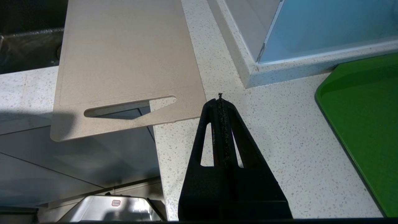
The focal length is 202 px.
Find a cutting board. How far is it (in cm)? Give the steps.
Position in the image: (124, 55)
Opposite edges: (59, 71), (193, 49)
Size in the image = √((193 - 59)² + (71 - 49)²) = 136 px
True size ≈ 25.9 cm
Distance from the camera = focal length × true size / size in the image = 202 × 25.9 / 136 = 38.5 cm
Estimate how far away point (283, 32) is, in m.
0.288
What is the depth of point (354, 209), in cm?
28.1
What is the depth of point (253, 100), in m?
0.360
